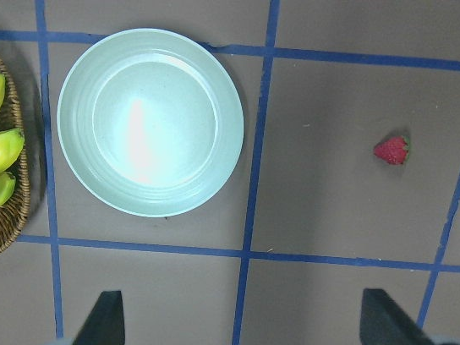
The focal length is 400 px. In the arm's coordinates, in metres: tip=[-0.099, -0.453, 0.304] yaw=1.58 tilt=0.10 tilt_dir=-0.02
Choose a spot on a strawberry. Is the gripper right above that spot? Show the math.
Strawberry: pixel (393, 150)
Spot straight below the gripper: (229, 157)
Offset right in the picture ≈ 0.172 m
Offset up in the picture ≈ 0.005 m
Picture right, in the arm's axes = (cos(yaw), sin(yaw)) = (cos(1.58), sin(1.58)) = (-0.009, 1.000)
Picture up, in the arm's axes = (-sin(yaw), cos(yaw)) = (-1.000, -0.009)
Move = offset right × picture right + offset up × picture up = 0.172 × (-0.009, 1.000) + 0.005 × (-1.000, -0.009) = (-0.007, 0.172) m
New position = tip + move = (-0.099, -0.453) + (-0.007, 0.172) = (-0.106, -0.281) m
Length of the move = √((-0.007)² + 0.172²) = 0.172 m
Lined up (within 0.02 m)? 0.172 ≥ 0.02, so no
